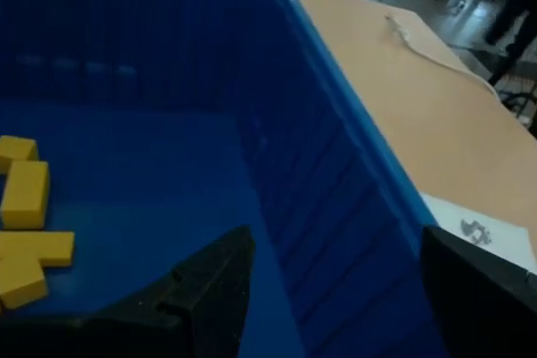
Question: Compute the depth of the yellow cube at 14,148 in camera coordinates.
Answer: I'd estimate 36.8 cm.

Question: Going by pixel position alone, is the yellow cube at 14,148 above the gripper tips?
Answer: Yes.

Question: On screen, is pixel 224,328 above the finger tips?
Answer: No.

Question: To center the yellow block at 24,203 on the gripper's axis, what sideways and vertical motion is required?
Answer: To line the gripper up with the yellow block at 24,203 in its own frame, it should move 26.1 cm left and 8.4 cm down.

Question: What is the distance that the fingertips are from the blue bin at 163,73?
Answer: The gap is 39.6 cm.

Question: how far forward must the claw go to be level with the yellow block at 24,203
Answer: Something like 20.8 cm.

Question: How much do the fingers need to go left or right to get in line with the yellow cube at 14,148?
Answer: Roughly 29.6 cm left for the yellow cube at 14,148.

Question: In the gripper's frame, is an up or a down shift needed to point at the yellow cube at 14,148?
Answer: For pointing at the yellow cube at 14,148, the required vertical shift in gripper coordinates is down.

